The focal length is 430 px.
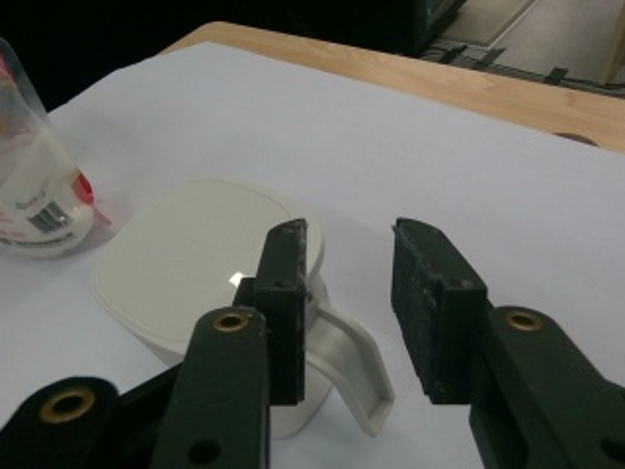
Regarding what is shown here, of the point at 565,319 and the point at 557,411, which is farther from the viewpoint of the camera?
the point at 565,319

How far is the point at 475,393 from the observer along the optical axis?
0.252 ft

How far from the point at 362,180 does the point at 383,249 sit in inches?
2.77

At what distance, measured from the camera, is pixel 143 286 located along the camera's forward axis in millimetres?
159

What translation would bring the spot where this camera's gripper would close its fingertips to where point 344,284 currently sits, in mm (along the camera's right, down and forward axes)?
(11, 26, 162)

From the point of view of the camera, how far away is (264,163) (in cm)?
37.1

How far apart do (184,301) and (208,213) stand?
0.132 feet

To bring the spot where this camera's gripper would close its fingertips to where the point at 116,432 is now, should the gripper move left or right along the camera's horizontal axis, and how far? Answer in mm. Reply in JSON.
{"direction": "left", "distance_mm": 37}

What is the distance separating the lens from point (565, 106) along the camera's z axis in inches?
14.36

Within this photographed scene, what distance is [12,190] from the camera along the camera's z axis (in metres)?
0.288

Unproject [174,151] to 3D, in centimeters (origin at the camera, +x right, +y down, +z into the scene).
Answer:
(-13.3, -8.0, 41.2)

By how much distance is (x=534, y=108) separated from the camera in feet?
1.214

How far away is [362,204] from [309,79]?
196 mm

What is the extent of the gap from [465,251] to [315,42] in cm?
38.1

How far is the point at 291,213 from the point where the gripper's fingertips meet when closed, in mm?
57

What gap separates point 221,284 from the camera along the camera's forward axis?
15.1cm

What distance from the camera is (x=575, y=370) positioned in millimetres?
59

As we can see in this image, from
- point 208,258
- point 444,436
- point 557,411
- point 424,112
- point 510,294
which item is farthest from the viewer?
point 424,112

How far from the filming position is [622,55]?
1.320 meters

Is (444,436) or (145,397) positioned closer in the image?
(145,397)

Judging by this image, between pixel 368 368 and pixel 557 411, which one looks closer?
pixel 557 411

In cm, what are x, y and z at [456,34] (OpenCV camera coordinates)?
(58.7, -81.9, 171.7)

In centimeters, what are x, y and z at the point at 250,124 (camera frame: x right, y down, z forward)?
(-6.0, -10.8, 41.4)

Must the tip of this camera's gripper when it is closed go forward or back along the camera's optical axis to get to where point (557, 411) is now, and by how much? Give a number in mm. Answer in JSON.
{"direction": "back", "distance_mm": 61}

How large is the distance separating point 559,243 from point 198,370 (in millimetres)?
261

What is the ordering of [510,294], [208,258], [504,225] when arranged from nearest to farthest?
[208,258], [510,294], [504,225]

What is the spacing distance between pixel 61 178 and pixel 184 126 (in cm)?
16.0
